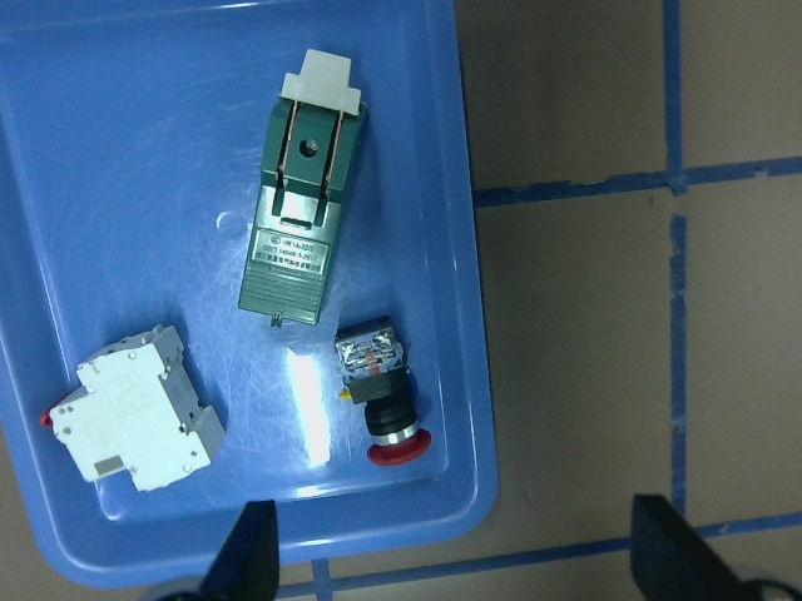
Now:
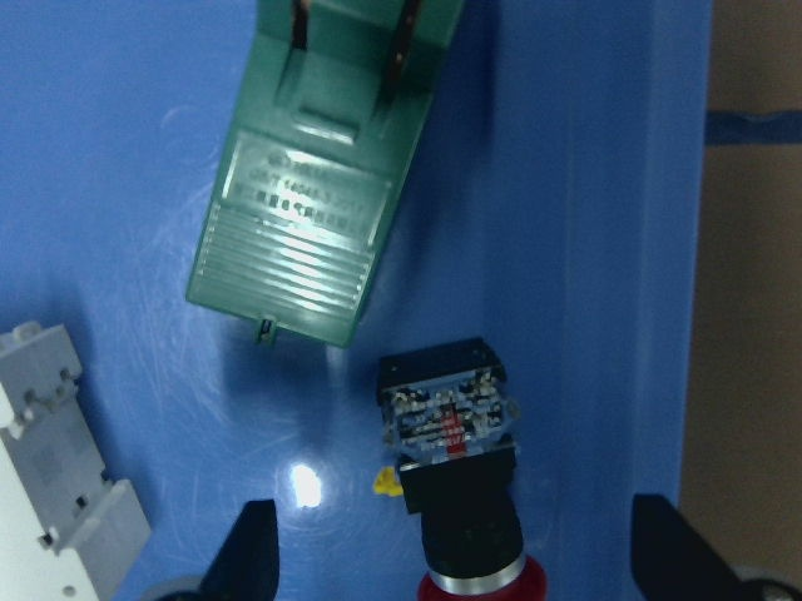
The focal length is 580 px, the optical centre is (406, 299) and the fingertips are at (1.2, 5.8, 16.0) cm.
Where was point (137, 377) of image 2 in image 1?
[212, 350]
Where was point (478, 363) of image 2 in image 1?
[381, 327]
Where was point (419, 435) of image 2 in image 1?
[355, 365]
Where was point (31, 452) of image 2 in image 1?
[170, 387]
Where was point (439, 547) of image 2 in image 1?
[372, 422]
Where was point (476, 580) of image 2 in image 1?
[393, 435]
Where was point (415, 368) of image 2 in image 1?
[351, 332]
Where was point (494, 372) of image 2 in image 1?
[389, 331]
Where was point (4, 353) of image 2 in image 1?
[155, 339]
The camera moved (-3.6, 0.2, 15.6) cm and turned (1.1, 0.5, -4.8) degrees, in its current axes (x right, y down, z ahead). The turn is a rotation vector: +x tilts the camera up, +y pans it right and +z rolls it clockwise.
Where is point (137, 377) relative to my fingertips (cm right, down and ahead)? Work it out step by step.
Match in image 1: (212, 350)
Lens distortion: small
Without the rotation = (212, 350) rotated by (-1.1, -0.5, 4.8) degrees = (202, 345)
Shift in x = 202 - 137 = 65 px
Pixels from centre = 202 - 406 = -204 px
Depth = (focal length * move right - pixels from centre * move ahead) / shift = (580 * (-3.6) - (-204) * 15.6) / 65 = (-2088 - (-3182.4)) / 65 = 1094.4 / 65 = 16.8 cm
Right of the camera = (x - centre x) * depth / focal length = (137 - 406) * 16.8 / 580 = -7.8 cm
Down from the camera = (y - centre y) * depth / focal length = (377 - 299) * 16.8 / 580 = 2.3 cm
From the fingertips = (right, down, depth) - fingertips = (-7.8, 2.3, 16.8) - (1.2, 5.8, 16.0) = (-9.0, -3.5, 0.8) cm
Is that point where the fingertips would close? no
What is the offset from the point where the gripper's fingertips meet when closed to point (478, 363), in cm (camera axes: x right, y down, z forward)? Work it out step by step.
Match in image 1: (381, 327)
Lens distortion: small
Without the rotation = (381, 327) rotated by (-1.1, -0.5, 4.8) degrees = (373, 336)
Shift in x = 373 - 478 = -105 px
Pixels from centre = 373 - 406 = -33 px
Depth = (focal length * move right - pixels from centre * move ahead) / shift = (580 * (-3.6) - (-33) * 15.6) / (-105) = (-2088 - (-514.8)) / (-105) = -1573.2 / (-105) = 15.0 cm
Right of the camera = (x - centre x) * depth / focal length = (478 - 406) * 15.0 / 580 = 1.9 cm
Down from the camera = (y - centre y) * depth / focal length = (363 - 299) * 15.0 / 580 = 1.7 cm
From the fingertips = (right, down, depth) - fingertips = (1.9, 1.7, 15.0) - (1.2, 5.8, 16.0) = (0.7, -4.1, -1.0) cm
Is that point where the fingertips would close? no
